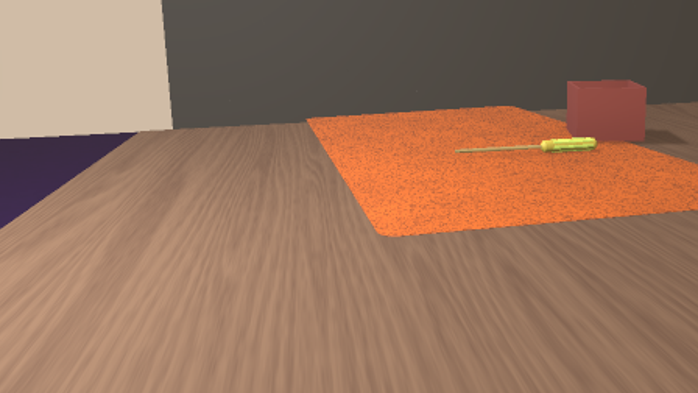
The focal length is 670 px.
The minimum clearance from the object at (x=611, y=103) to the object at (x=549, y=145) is 3.5 cm.
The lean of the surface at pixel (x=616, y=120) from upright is 0 deg.
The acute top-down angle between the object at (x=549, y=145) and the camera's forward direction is 86 deg.
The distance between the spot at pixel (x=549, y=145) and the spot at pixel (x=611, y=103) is 8.8 cm.
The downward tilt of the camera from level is 15 deg.
